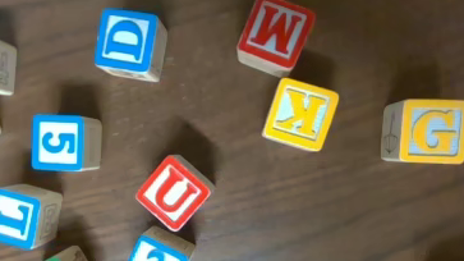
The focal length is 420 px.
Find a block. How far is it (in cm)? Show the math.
Location: (423, 134)
Edges: (425, 100), (425, 161)
Size in the image = 161 - 100 = 61 px
True size ~ 2.9 cm
Distance = focal length * true size / size in the image = 420 * 2.9 / 61 = 20.0 cm
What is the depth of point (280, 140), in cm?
21.0
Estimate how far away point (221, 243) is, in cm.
25.1
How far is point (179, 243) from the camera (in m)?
0.238
